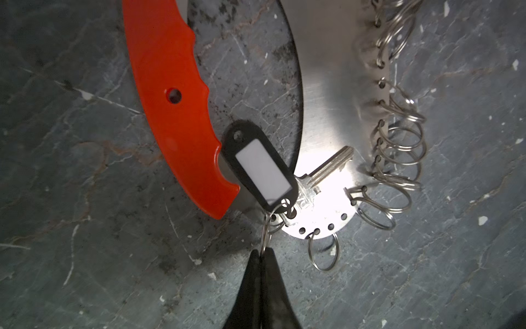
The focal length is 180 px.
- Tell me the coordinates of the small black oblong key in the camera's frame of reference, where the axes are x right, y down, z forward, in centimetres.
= (0.0, 0.7, 9.9)
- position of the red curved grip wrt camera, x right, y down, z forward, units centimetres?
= (-4.5, -4.9, 8.0)
